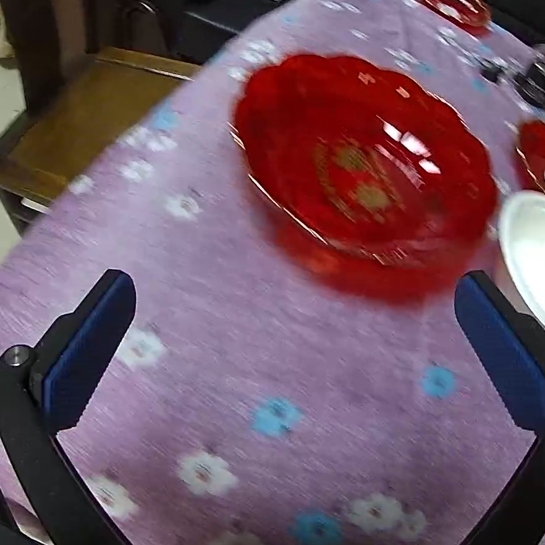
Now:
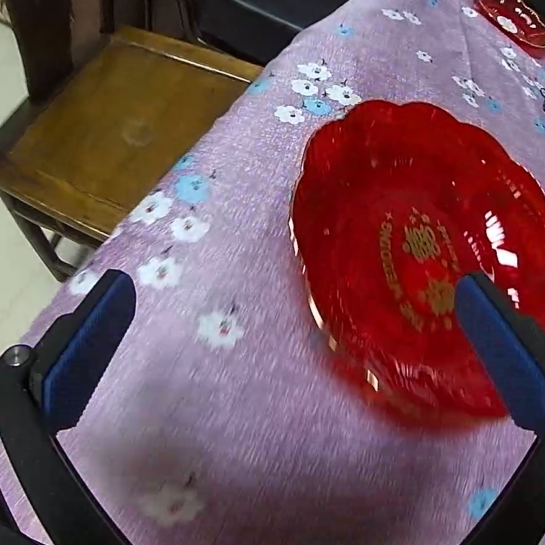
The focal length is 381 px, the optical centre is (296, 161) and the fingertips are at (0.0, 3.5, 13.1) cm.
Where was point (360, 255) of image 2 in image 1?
[296, 163]
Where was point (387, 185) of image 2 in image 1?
[319, 117]
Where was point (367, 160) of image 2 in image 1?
[300, 99]
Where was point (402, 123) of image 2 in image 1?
[329, 72]
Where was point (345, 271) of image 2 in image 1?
[283, 172]
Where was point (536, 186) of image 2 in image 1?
[452, 111]
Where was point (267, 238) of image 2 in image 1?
[221, 148]
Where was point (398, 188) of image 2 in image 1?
[329, 120]
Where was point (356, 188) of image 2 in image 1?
[291, 118]
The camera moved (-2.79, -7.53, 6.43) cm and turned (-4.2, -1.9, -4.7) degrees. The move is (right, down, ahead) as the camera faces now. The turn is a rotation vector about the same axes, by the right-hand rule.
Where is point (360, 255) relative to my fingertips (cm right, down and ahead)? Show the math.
Same point in image 1: (296, 163)
Lens distortion: small
Without the rotation = (296, 163) rotated by (4.2, 1.9, 4.7) degrees = (310, 136)
Disparity in y = 136 - 255 = -119 px
Pixels from centre = 136 - 161 = -25 px
Depth = (focal length * move down - pixels from centre * move ahead) / disparity = (381 * (-7.53) - (-25) * 6.43) / (-119) = (-2868.93 - (-160.75)) / (-119) = -2708.18 / (-119) = 22.8 cm
Right of the camera: about 4.0 cm
Down from the camera: about 5.8 cm
From the fingertips = (right, down, depth) - fingertips = (4.0, 5.8, 22.8) - (0.0, 3.5, 13.1) = (4.0, 2.3, 9.7) cm
Would closing now pinch that exact spot? no
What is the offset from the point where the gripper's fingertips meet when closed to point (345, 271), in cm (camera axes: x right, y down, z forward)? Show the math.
Same point in image 1: (283, 172)
Lens distortion: small
Without the rotation = (283, 172) rotated by (4.2, 1.9, 4.7) degrees = (296, 144)
Disparity in y = 144 - 271 = -127 px
Pixels from centre = 144 - 161 = -17 px
Depth = (focal length * move down - pixels from centre * move ahead) / disparity = (381 * (-7.53) - (-17) * 6.43) / (-127) = (-2868.93 - (-109.31)) / (-127) = -2759.62 / (-127) = 21.7 cm
Right of the camera: about 2.9 cm
Down from the camera: about 6.5 cm
From the fingertips = (right, down, depth) - fingertips = (2.9, 6.5, 21.7) - (0.0, 3.5, 13.1) = (2.9, 3.0, 8.6) cm
Would closing now pinch that exact spot? no
